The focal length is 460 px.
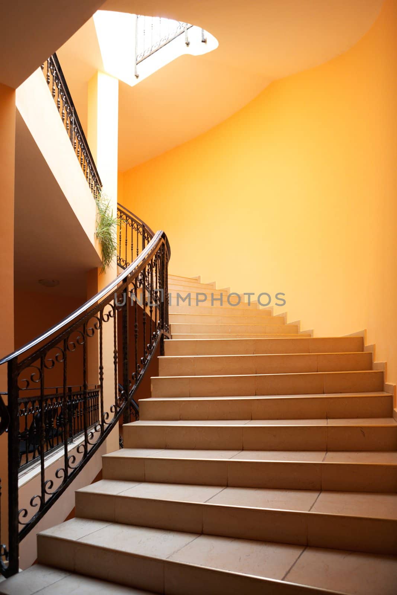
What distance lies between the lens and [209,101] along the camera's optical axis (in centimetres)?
838

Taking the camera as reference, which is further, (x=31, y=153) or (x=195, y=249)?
(x=195, y=249)

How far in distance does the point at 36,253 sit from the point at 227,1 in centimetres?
424

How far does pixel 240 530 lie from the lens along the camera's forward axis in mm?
2383

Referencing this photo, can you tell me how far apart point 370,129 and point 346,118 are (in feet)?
3.20

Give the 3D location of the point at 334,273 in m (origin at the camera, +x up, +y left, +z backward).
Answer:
(0.29, -1.69, -5.76)

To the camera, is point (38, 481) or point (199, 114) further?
point (199, 114)

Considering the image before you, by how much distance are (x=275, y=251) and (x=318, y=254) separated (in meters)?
1.19

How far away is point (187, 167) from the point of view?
9477 millimetres

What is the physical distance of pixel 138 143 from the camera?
9773 mm

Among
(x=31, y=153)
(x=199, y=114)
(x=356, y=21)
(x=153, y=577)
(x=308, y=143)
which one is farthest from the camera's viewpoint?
(x=199, y=114)

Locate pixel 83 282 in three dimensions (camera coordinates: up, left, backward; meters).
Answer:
(0.29, 2.18, -8.80)

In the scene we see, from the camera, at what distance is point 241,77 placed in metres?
7.69

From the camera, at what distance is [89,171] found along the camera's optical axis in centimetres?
650

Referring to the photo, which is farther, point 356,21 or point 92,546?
point 356,21

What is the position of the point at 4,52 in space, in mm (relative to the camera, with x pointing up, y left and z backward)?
(1424, 1127, -2686)

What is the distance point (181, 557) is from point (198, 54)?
700 cm

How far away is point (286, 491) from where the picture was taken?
2629 mm

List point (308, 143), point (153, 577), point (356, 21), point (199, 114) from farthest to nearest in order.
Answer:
point (199, 114) → point (308, 143) → point (356, 21) → point (153, 577)

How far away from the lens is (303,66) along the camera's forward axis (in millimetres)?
6754

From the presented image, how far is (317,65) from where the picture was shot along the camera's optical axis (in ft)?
21.7

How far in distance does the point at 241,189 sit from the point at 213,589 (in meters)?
6.99

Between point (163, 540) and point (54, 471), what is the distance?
263 cm
